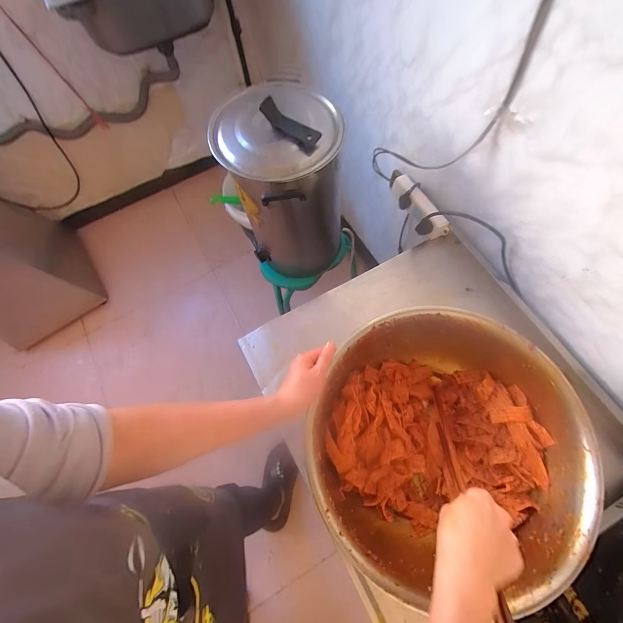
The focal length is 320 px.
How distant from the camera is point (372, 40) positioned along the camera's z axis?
0.64 m

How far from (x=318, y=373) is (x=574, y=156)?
46.1cm

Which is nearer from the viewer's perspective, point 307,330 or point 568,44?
point 568,44

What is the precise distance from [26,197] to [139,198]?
418 millimetres

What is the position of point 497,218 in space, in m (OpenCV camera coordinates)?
(0.358, -0.179, 0.592)

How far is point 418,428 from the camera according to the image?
0.56m

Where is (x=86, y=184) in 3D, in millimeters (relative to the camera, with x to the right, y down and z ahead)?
(-1000, -570, 1470)

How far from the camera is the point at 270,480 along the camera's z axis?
108.0 cm

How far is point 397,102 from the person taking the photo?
2.248ft

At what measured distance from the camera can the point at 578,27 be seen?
1.102ft

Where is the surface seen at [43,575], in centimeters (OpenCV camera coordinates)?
(-14.2, 14.1, 17.9)

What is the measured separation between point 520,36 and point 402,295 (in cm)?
44.0

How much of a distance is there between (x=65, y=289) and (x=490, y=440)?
4.874 ft

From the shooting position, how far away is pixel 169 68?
1.15 meters

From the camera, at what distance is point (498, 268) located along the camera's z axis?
2.172ft

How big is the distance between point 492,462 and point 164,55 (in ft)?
4.80

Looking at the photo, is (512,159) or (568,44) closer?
(568,44)

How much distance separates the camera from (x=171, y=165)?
1.51 metres

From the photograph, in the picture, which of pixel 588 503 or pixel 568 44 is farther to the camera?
pixel 588 503

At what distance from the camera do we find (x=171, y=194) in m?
1.54

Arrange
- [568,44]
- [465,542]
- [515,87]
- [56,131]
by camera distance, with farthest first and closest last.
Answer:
[56,131]
[515,87]
[568,44]
[465,542]

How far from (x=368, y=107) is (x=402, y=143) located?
14.3 centimetres

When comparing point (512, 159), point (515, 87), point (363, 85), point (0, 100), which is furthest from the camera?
point (0, 100)
